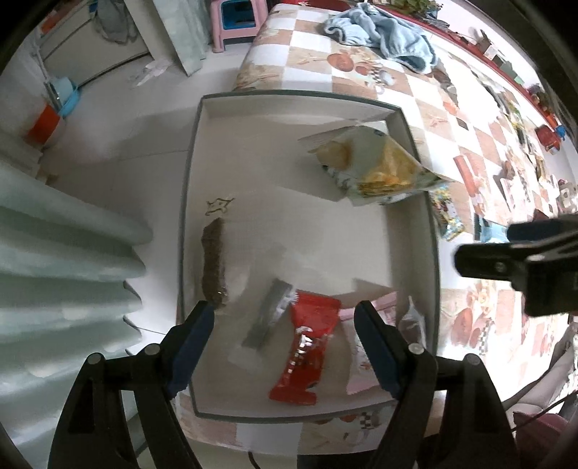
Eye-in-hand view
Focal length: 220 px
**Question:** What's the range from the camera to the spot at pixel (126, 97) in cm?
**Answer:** Relative to the camera, the spot at pixel (126, 97) sits at a depth of 86.5 centimeters.

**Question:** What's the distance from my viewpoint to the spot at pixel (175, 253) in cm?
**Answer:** From the viewpoint of this photo, the spot at pixel (175, 253) is 72.9 centimeters away.

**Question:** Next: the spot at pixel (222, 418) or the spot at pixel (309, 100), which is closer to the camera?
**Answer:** In the depth comparison of the spot at pixel (222, 418) and the spot at pixel (309, 100), the closer one is the spot at pixel (222, 418).

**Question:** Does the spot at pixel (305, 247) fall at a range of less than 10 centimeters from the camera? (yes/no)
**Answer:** no

